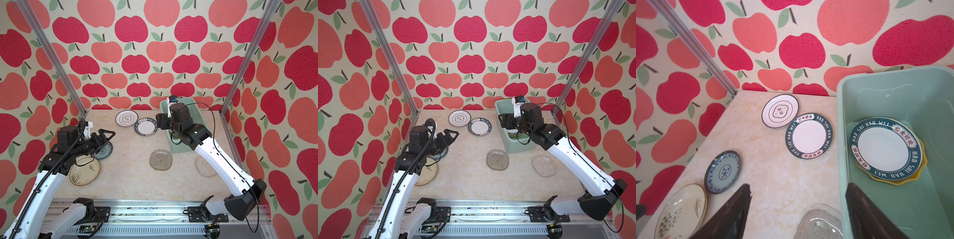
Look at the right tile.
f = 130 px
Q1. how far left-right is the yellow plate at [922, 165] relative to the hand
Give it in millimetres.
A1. right 330

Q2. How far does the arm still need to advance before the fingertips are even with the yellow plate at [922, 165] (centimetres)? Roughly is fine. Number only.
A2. 19

